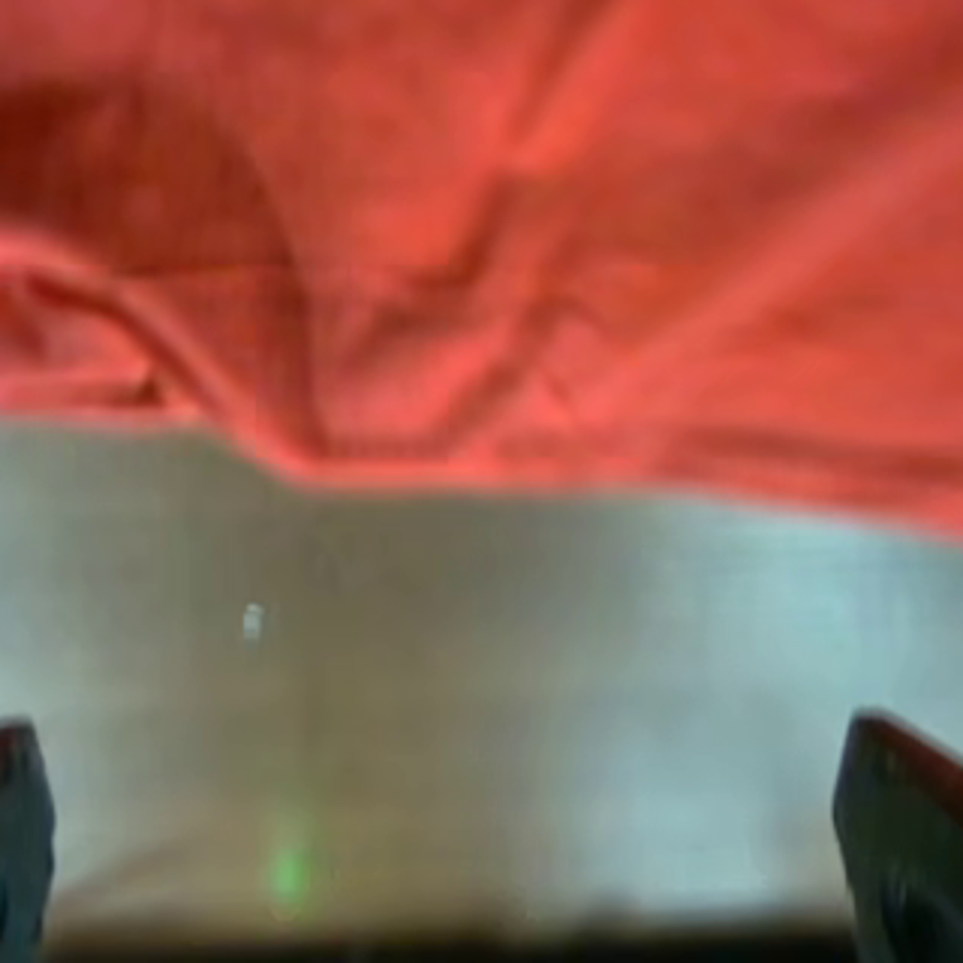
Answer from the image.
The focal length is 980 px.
does the tool need to go right to center on the fabric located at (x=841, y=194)
Reply YES or NO.
=> YES
I want to know how far the fabric is from the camera. Tell me briefly.
=> The fabric is at a depth of 20.9 centimeters.
in gripper frame, up/down to the fabric? Answer in a sentence.
=> The up/down offset of the fabric from the tool axis, in the gripper's own frame, is 2.4 centimeters up.
